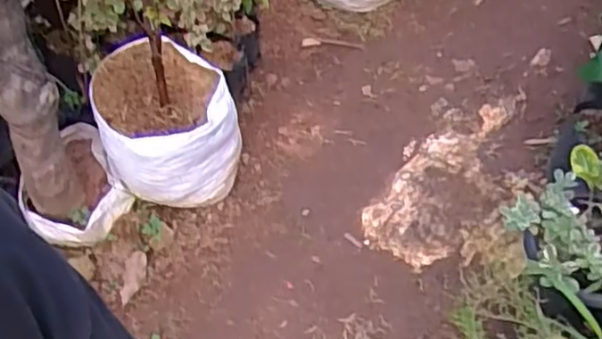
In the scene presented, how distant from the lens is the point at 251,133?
82.82 inches

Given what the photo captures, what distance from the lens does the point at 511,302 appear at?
56.39 inches

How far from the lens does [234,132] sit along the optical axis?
1.869m

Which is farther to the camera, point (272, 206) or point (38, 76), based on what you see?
point (272, 206)

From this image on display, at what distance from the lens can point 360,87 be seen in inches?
87.67

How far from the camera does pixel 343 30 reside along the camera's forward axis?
8.199 feet

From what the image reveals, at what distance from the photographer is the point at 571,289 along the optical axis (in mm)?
1452

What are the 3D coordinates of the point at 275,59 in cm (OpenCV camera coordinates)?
(-9.4, -39.8, 243.9)

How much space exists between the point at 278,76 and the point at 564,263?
116.2 cm

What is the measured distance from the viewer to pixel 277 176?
202.5 cm

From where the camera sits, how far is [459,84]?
224.2 centimetres

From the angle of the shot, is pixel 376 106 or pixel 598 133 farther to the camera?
pixel 376 106

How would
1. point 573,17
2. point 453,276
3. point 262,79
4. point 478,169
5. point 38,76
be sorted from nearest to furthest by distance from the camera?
point 38,76 → point 453,276 → point 478,169 → point 262,79 → point 573,17

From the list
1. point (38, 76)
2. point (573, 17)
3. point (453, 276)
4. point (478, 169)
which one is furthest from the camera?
point (573, 17)

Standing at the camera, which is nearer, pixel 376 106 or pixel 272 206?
pixel 272 206

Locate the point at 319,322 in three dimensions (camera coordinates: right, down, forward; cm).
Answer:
(4.8, 39.0, 172.9)

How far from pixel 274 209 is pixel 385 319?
0.448 meters

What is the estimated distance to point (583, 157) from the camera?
1566mm

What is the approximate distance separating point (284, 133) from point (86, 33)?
2.195 ft

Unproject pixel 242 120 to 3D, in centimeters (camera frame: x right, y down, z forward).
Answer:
(-18.8, -15.5, 215.3)

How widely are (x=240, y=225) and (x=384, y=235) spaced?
1.326 ft

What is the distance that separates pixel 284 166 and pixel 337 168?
0.158 meters

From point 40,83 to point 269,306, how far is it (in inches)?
30.91
